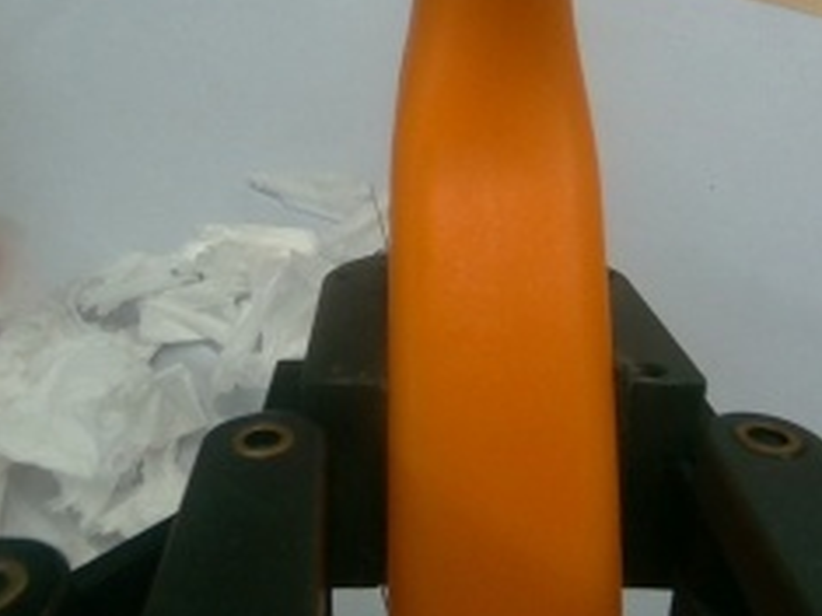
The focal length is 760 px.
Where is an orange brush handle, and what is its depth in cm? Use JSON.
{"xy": [501, 477], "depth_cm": 7.1}
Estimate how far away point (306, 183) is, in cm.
28.1
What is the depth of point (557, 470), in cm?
7.1
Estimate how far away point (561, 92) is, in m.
0.084
